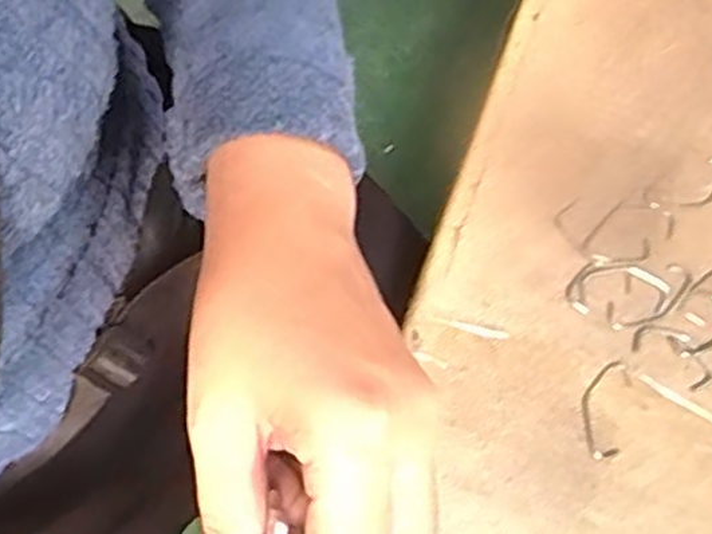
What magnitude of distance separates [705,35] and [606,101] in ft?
0.19

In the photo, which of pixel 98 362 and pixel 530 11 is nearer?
pixel 98 362

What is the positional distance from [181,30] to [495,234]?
0.16 m

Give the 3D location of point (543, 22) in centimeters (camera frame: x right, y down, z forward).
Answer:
(8.7, -11.4, 38.2)

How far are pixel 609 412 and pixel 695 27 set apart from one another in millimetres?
183

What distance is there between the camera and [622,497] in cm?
33.2

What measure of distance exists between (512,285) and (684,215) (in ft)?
0.27

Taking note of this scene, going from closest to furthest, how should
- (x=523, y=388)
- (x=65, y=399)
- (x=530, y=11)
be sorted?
(x=65, y=399), (x=523, y=388), (x=530, y=11)

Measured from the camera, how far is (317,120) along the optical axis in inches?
9.82

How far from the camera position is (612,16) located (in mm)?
383

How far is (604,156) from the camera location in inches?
14.44

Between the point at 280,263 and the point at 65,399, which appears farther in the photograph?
the point at 65,399

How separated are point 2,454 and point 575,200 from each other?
0.26 m

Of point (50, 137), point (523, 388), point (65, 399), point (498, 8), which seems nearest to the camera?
point (50, 137)

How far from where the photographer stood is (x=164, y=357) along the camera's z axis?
34.5 centimetres

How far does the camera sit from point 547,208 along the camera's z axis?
1.183 feet

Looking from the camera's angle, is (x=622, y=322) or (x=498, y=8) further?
(x=498, y=8)

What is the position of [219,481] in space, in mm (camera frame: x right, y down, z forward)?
(-38, 59, 223)

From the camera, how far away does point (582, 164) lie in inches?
14.39

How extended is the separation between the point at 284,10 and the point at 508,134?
0.14 meters

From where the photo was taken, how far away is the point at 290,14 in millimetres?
259

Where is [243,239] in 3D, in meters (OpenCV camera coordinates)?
(-0.032, -0.008, 0.233)

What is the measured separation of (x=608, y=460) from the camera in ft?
1.10
